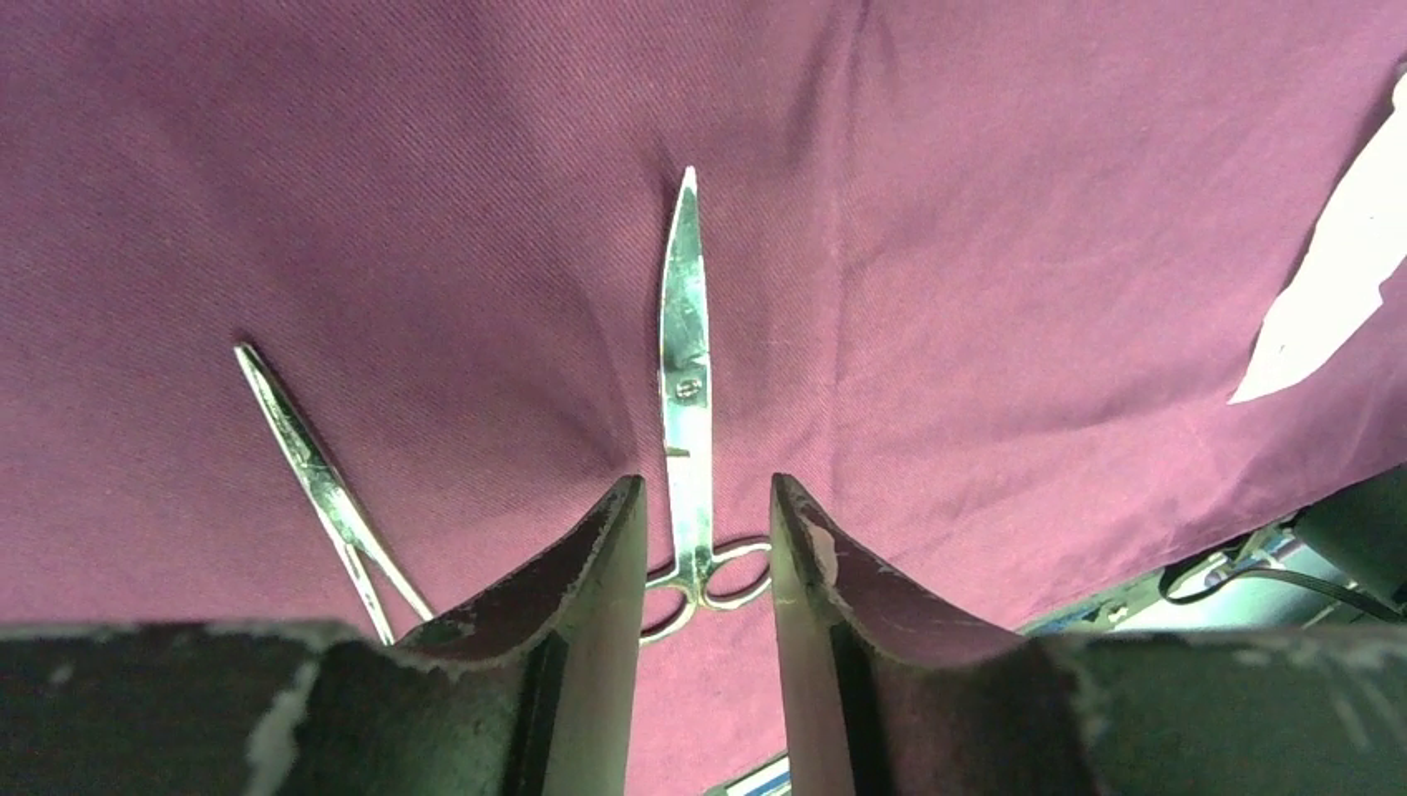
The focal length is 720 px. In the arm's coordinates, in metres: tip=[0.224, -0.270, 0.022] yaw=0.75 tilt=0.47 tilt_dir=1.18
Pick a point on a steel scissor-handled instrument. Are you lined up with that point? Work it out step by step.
Steel scissor-handled instrument: at (686, 368)
Going straight down, the gripper lands at: (685, 457)
Error right in the picture ≈ 0.001 m
Error up in the picture ≈ 0.025 m
Picture right, in the arm's axes = (cos(yaw), sin(yaw)) = (cos(0.75), sin(0.75)) = (0.732, 0.682)
Picture up, in the arm's axes = (-sin(yaw), cos(yaw)) = (-0.682, 0.732)
Move = error right × picture right + error up × picture up = 0.001 × (0.732, 0.682) + 0.025 × (-0.682, 0.732) = (-0.016, 0.019) m
Target = tip + move = (0.224, -0.270) + (-0.016, 0.019) = (0.208, -0.251) m
Length of the move = √((-0.016)² + 0.019²) = 0.025 m
Lined up (within 0.02 m)? 0.025 ≥ 0.02, so no
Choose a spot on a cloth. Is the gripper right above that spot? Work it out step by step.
Cloth: at (359, 181)
Going straight down, the gripper lands at: (685, 457)
Error right in the picture ≈ -0.046 m
Error up in the picture ≈ 0.071 m
Picture right, in the arm's axes = (cos(yaw), sin(yaw)) = (cos(0.75), sin(0.75)) = (0.732, 0.682)
Picture up, in the arm's axes = (-sin(yaw), cos(yaw)) = (-0.682, 0.732)
Move = error right × picture right + error up × picture up = -0.046 × (0.732, 0.682) + 0.071 × (-0.682, 0.732) = (-0.082, 0.021) m
Target = tip + move = (0.224, -0.270) + (-0.082, 0.021) = (0.142, -0.249) m
Length of the move = √((-0.082)² + 0.021²) = 0.085 m
Lined up (within 0.02 m)? 0.085 ≥ 0.02, so no
